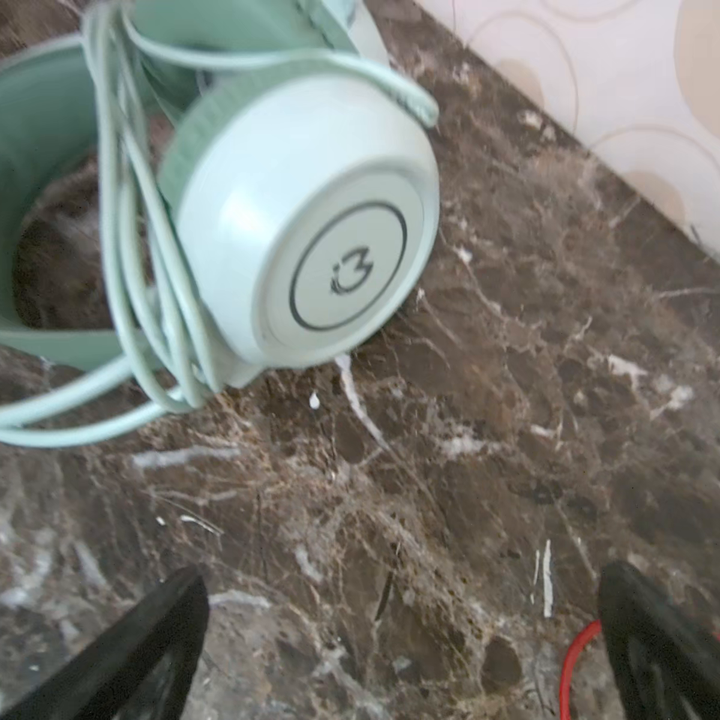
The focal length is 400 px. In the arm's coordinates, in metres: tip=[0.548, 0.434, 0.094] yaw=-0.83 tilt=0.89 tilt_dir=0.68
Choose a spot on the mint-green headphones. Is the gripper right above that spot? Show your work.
Mint-green headphones: pixel (315, 237)
Spot straight below the gripper: (386, 569)
Gap right in the picture ≈ -0.025 m
Gap up in the picture ≈ 0.087 m
Picture right, in the arm's axes = (cos(yaw), sin(yaw)) = (cos(-0.83), sin(-0.83)) = (0.675, -0.738)
Picture up, in the arm's axes = (-sin(yaw), cos(yaw)) = (0.738, 0.675)
Move = gap right × picture right + gap up × picture up = -0.025 × (0.675, -0.738) + 0.087 × (0.738, 0.675) = (0.047, 0.077) m
Goal = tip + move = (0.548, 0.434) + (0.047, 0.077) = (0.595, 0.511) m
Distance to move = √(0.047² + 0.077²) = 0.090 m
Lined up (within 0.02 m)? 0.090 ≥ 0.02, so no
